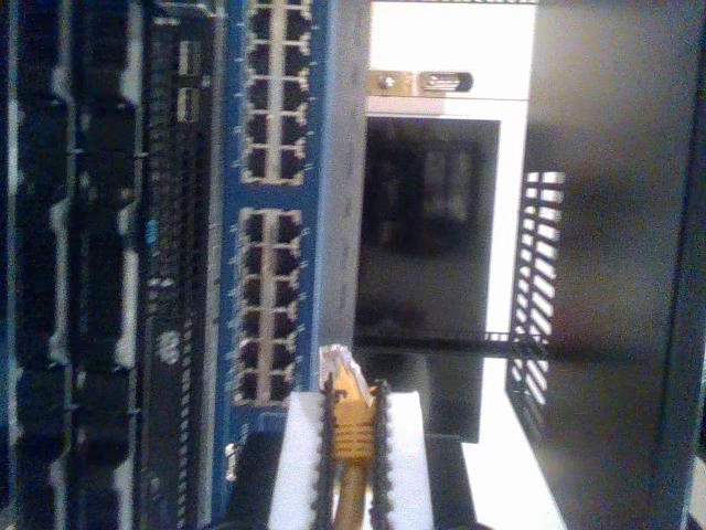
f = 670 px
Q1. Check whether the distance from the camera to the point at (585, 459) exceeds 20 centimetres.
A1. Yes

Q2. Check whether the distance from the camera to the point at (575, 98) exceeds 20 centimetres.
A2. Yes

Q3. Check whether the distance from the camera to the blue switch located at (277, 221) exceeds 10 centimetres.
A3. Yes

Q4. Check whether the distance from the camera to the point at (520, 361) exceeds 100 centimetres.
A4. No

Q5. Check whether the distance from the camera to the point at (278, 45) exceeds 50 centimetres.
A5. No

